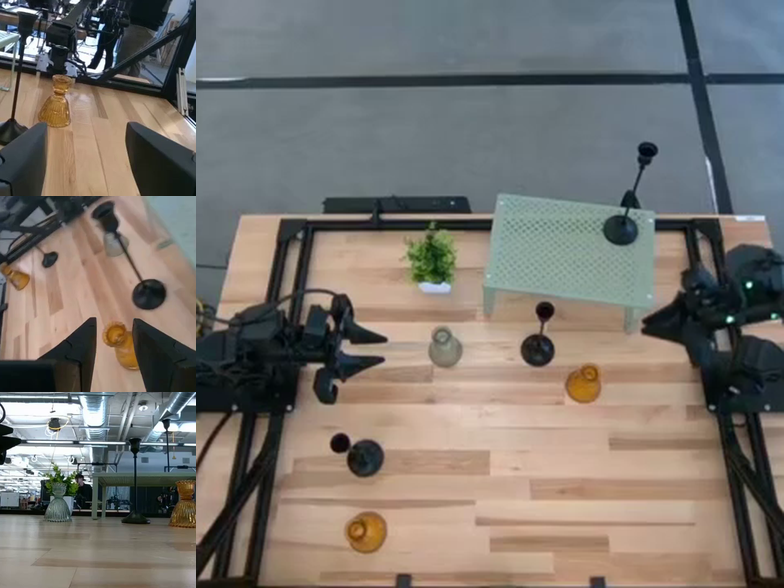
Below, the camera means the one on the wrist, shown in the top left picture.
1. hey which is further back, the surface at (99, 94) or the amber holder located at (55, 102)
I think the surface at (99, 94).
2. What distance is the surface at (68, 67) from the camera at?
I'd estimate 78.5 centimeters.
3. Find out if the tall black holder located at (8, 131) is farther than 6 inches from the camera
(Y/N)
Y
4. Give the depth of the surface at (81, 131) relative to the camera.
51.4 centimeters or so.
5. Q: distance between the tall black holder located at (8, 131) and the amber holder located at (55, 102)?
Estimated: 12.8 centimeters.
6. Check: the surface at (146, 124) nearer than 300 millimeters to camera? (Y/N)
N
